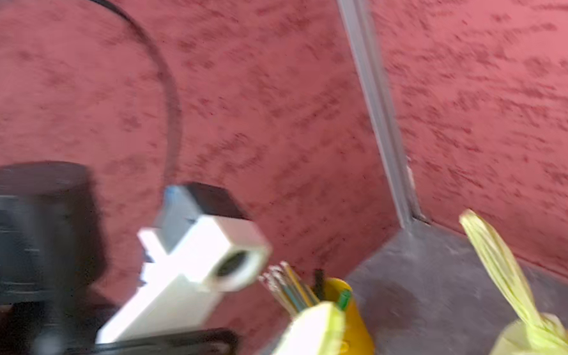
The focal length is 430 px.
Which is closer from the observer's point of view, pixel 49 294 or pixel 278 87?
pixel 49 294

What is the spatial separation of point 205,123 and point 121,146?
112mm

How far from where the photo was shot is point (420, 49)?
2.199 feet

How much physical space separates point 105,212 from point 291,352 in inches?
20.16

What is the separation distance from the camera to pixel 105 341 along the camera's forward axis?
240mm

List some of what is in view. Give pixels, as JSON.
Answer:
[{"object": "yellow pencil cup", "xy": [349, 339]}]

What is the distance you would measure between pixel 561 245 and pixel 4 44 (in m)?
0.75

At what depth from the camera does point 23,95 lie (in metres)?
0.59

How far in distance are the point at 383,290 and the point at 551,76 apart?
426 millimetres

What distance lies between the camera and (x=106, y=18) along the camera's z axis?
61.3cm

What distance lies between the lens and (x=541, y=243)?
62.2 cm

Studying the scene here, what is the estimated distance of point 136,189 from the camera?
0.66 m

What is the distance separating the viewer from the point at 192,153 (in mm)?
688

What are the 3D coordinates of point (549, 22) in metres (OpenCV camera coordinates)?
(0.302, -0.168, 0.460)

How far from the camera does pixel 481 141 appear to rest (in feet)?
2.10

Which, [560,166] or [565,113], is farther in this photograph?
[560,166]

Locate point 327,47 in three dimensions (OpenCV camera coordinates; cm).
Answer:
(7.9, -19.8, 75.5)

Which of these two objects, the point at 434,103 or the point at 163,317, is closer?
the point at 163,317
